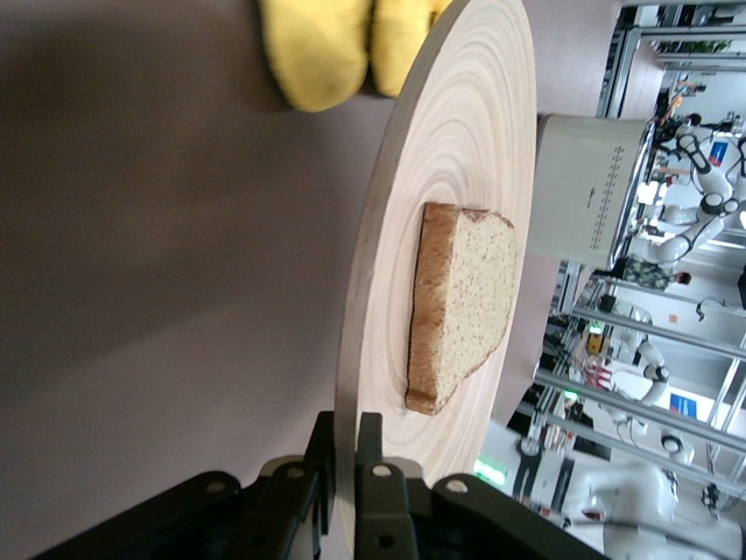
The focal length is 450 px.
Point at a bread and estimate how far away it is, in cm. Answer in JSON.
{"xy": [457, 306], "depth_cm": 23.7}
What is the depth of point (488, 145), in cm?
25.5
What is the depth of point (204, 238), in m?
0.254
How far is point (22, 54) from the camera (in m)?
0.165
